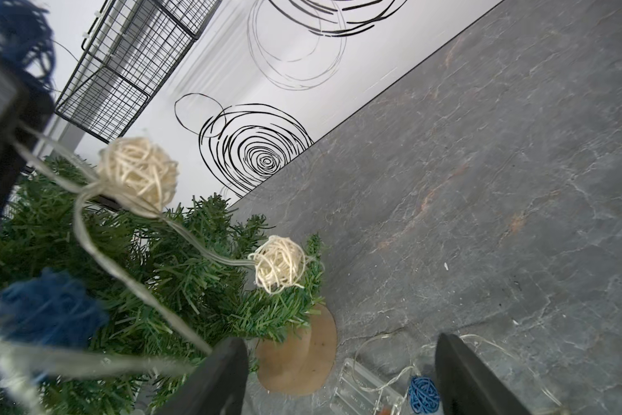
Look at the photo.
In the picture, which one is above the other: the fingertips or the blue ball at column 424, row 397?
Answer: The fingertips appear above the blue ball at column 424, row 397 in the picture.
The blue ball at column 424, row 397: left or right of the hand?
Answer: Looks like right.
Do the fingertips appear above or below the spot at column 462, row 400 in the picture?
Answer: In the picture, the fingertips are above the spot at column 462, row 400.
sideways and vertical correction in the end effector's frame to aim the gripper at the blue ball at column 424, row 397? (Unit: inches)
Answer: It's 3.1 in right and 7.6 in down.
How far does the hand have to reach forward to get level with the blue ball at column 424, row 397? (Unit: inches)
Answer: Approximately 3.6 in.
